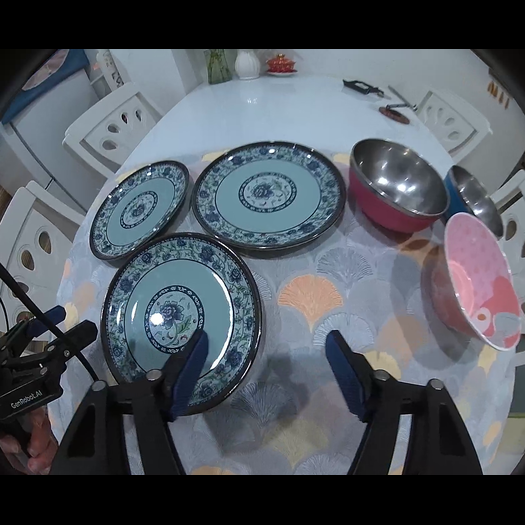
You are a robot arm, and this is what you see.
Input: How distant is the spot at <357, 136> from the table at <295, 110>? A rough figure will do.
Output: 15 centimetres
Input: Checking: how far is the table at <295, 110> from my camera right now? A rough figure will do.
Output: 36 centimetres
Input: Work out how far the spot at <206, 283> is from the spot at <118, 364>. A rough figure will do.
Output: 13 centimetres
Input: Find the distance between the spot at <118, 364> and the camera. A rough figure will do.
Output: 15 centimetres
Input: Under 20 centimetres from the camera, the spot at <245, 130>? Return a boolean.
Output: false
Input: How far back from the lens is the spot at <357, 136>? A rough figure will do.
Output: 31 centimetres
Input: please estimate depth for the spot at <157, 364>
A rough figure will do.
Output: 16 centimetres
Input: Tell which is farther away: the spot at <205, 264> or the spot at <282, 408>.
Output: the spot at <205, 264>
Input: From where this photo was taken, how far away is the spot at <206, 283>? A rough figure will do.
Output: 19 centimetres
